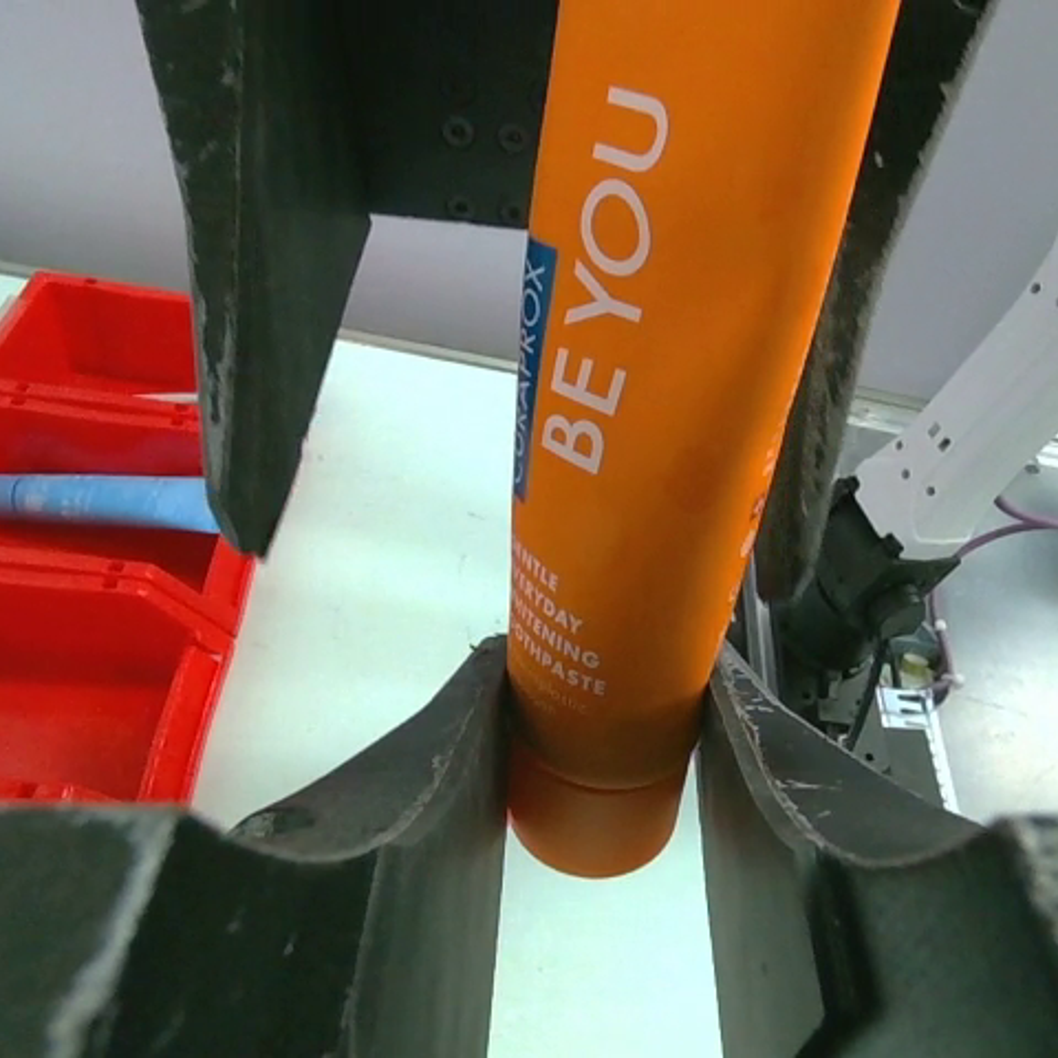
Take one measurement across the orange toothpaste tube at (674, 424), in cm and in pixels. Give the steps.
Actual size ~ 3.0 cm
Edges: (519, 394), (776, 445)
Apparent size = sqrt((776 - 519)**2 + (445 - 394)**2) = 262 px
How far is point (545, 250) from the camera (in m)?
0.088
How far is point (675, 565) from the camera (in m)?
0.101
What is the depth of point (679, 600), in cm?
10.4
